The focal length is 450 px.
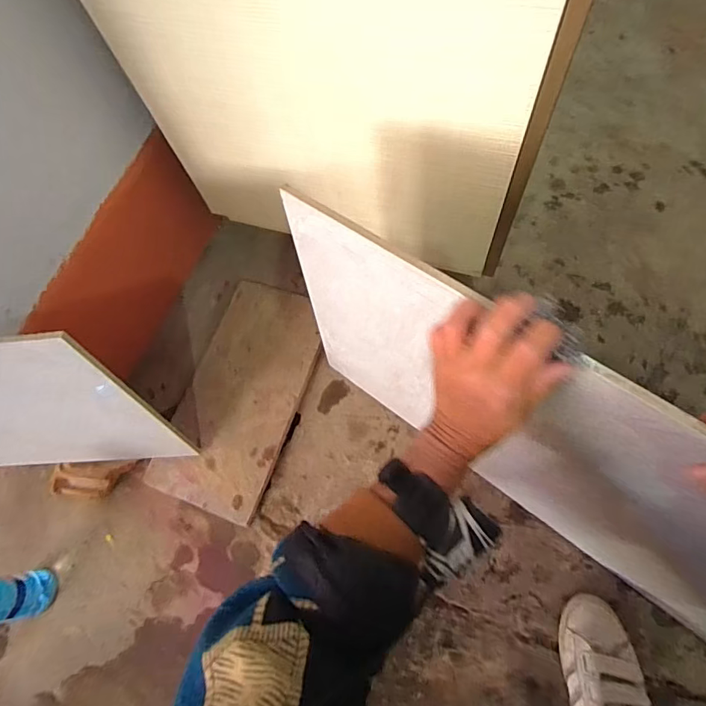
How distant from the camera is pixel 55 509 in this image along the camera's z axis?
2.679 ft

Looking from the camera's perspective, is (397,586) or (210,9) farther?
(210,9)

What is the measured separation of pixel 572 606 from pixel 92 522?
759 millimetres

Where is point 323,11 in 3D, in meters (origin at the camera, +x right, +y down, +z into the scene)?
(-0.031, -0.347, 0.424)

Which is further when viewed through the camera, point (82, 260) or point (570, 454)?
point (82, 260)

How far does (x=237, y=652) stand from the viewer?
298 millimetres

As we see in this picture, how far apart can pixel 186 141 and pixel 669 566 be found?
2.706 feet

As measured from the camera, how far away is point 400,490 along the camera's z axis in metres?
0.363

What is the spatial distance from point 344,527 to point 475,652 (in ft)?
1.514

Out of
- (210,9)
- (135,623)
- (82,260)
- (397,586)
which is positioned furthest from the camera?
(135,623)

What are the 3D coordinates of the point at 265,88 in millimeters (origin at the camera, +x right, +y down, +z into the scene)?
(-110, -328, 526)

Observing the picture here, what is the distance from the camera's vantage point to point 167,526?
78.7 cm

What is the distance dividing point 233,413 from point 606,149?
36.38 inches

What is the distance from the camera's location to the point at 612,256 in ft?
2.765

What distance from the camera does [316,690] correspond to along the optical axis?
0.994 ft

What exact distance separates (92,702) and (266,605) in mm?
629

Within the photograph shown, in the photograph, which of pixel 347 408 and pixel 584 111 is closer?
pixel 347 408

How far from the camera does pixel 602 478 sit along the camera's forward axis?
0.467 metres

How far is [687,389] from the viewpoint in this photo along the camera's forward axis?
760mm

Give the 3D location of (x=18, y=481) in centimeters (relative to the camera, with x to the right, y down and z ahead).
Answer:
(-61.8, 23.1, 85.7)

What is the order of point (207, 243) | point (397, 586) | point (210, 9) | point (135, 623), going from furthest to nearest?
point (207, 243) → point (135, 623) → point (210, 9) → point (397, 586)

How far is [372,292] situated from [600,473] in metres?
0.284

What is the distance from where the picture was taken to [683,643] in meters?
0.673
